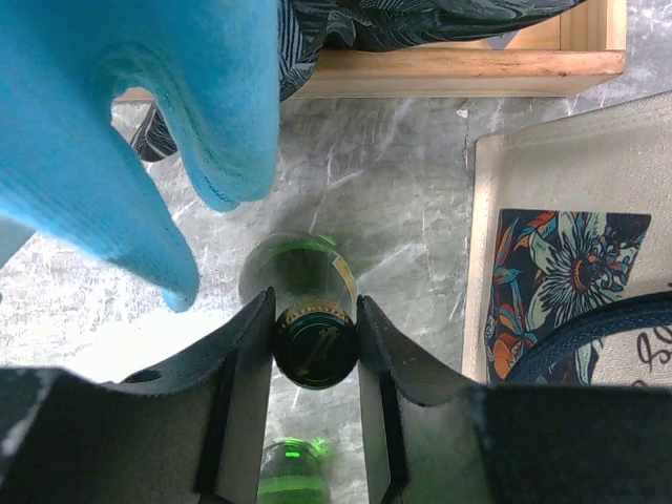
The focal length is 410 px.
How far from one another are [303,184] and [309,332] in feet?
0.709

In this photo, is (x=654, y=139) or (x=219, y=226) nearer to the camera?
(x=654, y=139)

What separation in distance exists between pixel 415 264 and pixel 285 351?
0.809ft

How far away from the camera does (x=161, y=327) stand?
302mm

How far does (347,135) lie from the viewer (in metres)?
0.309

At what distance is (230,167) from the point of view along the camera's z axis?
11.1cm

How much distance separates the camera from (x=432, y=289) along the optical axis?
329 millimetres

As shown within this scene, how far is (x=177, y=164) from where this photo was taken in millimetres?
293

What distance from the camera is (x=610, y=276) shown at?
0.188 m

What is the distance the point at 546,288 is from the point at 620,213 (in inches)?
2.19

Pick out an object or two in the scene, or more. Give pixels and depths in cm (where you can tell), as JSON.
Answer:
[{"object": "navy handle", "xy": [604, 331], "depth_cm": 16.1}, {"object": "teal fabric", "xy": [79, 137]}, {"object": "green glass bottle", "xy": [313, 348]}, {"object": "canvas bag", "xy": [546, 179], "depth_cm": 25.0}]

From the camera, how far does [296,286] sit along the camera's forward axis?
18.2cm

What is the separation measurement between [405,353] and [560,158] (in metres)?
0.206

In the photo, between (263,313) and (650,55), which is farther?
(650,55)

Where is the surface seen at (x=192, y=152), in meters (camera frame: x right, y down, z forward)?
(-0.043, -0.031, 0.123)

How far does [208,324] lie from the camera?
0.306m

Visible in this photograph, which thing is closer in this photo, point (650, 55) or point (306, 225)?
point (306, 225)

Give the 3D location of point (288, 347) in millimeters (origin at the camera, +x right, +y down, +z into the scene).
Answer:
(-11, 21, 94)
